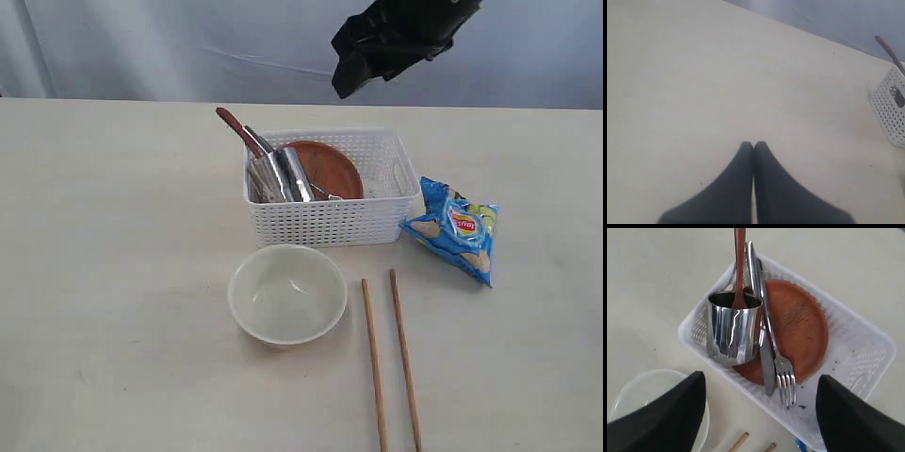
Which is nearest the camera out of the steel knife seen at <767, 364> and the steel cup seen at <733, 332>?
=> steel cup
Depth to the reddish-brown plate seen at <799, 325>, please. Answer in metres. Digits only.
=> 0.321
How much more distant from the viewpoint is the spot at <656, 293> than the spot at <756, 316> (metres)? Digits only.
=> 0.117
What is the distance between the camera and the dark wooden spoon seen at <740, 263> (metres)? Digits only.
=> 0.284
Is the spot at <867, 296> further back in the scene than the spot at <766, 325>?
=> yep
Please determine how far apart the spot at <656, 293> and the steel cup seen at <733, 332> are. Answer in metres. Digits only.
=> 0.196
